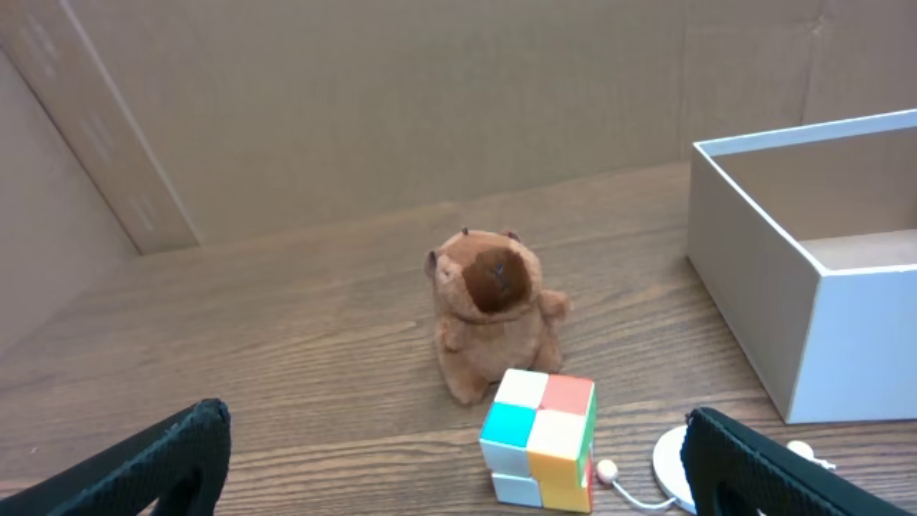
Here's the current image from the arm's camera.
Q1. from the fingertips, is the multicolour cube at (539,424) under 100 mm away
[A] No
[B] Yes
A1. A

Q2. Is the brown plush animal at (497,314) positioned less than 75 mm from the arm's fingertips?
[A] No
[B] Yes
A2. A

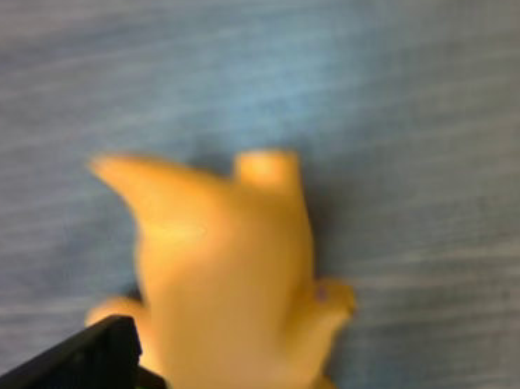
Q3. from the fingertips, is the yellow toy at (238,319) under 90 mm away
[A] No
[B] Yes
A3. B

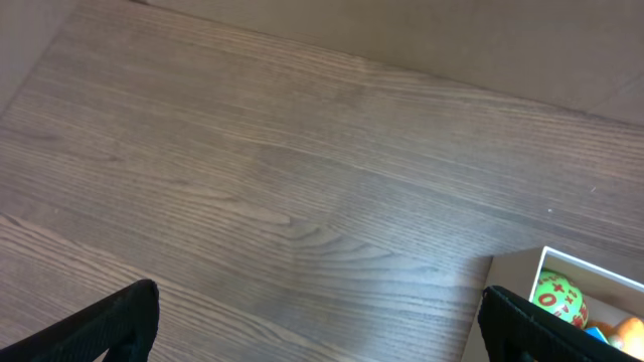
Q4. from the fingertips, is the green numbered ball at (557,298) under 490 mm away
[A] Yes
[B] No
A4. A

